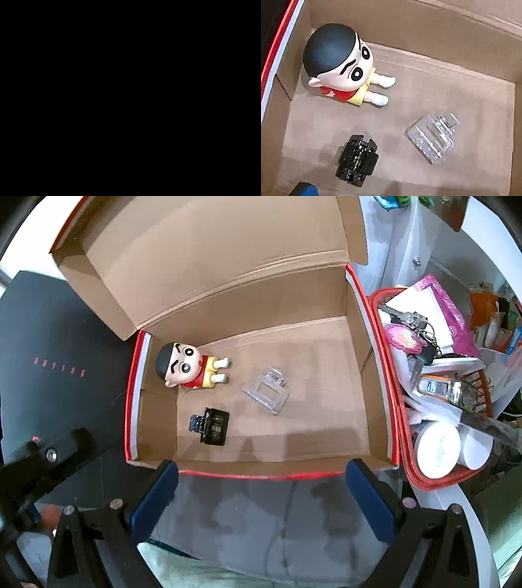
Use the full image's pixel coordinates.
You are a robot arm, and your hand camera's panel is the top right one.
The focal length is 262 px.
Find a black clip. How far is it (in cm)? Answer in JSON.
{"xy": [356, 161], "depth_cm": 24.5}
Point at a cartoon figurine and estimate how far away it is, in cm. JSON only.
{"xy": [344, 72], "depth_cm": 23.1}
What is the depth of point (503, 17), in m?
0.250
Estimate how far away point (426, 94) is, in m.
0.336
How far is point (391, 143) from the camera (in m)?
0.305
